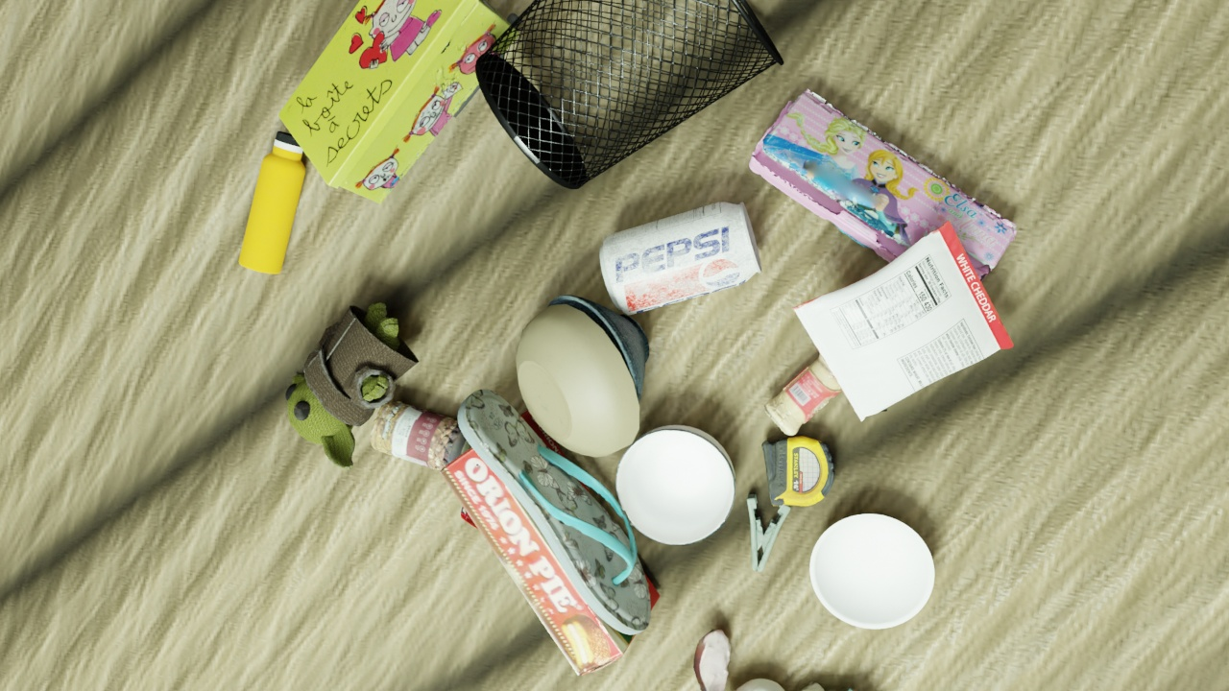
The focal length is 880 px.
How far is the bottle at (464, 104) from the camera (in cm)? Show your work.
Edges: (515, 13), (457, 115)
True span ≈ 11.4 cm
Apparent span = √((515 − 457)² + (115 − 13)²) = 117 px
Distance from the camera = focal length × true span ÷ apparent span = 880 × 11.4 ÷ 117 = 85.7 cm
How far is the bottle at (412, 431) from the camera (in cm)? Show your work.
Edges: (373, 422), (464, 449)
True span ≈ 9.8 cm
Apparent span = √((464 − 373)² + (449 − 422)²) = 95 px
Distance from the camera = focal length × true span ÷ apparent span = 880 × 9.8 ÷ 95 = 90.8 cm
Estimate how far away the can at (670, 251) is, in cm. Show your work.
Edges: (602, 280), (754, 236)
True span ≈ 14.5 cm
Apparent span = √((754 − 602)² + (280 − 236)²) = 158 px
Distance from the camera = focal length × true span ÷ apparent span = 880 × 14.5 ÷ 158 = 80.8 cm
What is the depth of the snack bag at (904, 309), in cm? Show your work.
Edges: (827, 368), (983, 286)
True span ≈ 15.1 cm
Apparent span = √((983 − 827)² + (368 − 286)²) = 176 px
Distance from the camera = focal length × true span ÷ apparent span = 880 × 15.1 ÷ 176 = 75.5 cm
